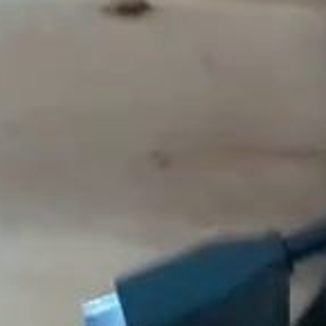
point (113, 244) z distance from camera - 135 mm
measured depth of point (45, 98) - 128 mm
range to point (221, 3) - 119 mm
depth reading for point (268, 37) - 120 mm
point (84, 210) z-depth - 134 mm
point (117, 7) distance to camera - 122 mm
